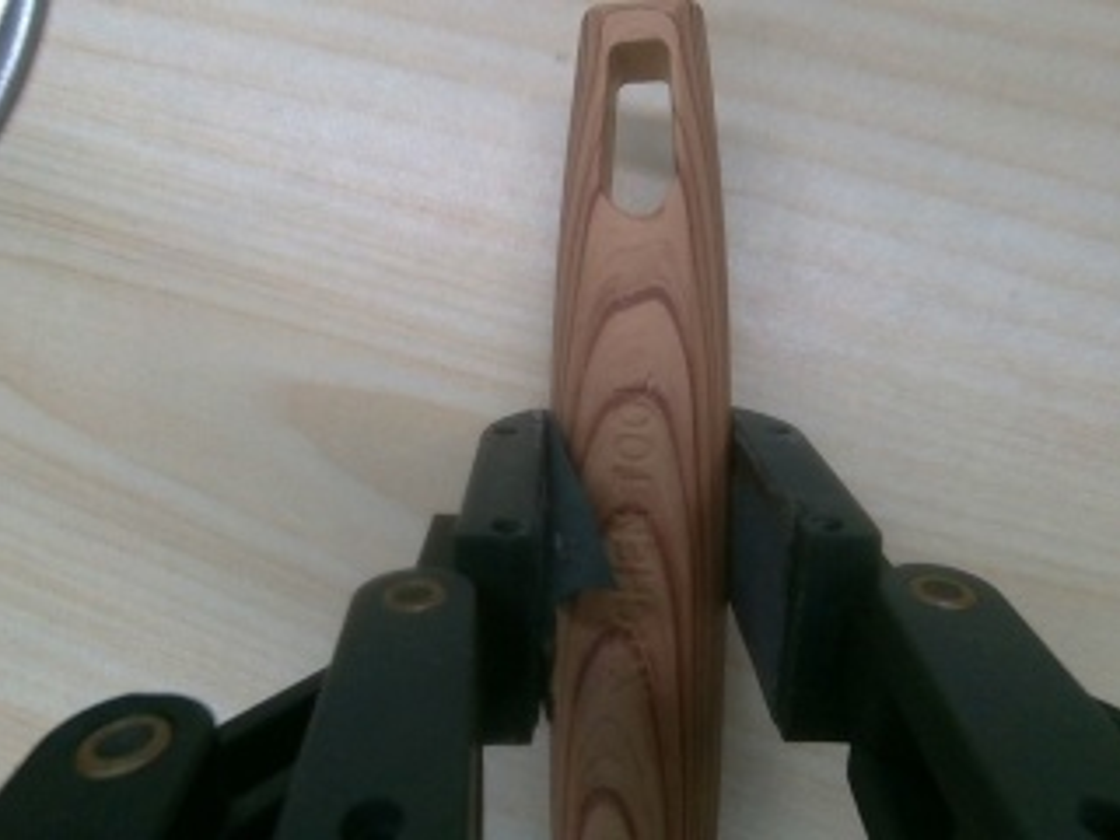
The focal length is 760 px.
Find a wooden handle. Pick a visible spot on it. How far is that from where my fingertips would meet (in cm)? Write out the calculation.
Where the fingertips would meet: pixel (625, 477), depth ≈ 11.2 cm
Wooden handle: pixel (638, 316), depth ≈ 8.8 cm
Ahead = object depth - fingertip depth = 8.8 - 11.2 = -2.4 cm
Right of the fingertips ≈ 0.0 cm
Down from the fingertips ≈ -2.0 cm
Distance = sqrt(ahead^2 + right^2 + down^2) = sqrt((-2.4)^2 + 0.0^2 + (-2.0)^2) = 3.1 cm
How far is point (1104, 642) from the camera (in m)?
0.117
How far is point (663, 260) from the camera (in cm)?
8.7
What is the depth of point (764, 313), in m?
0.121
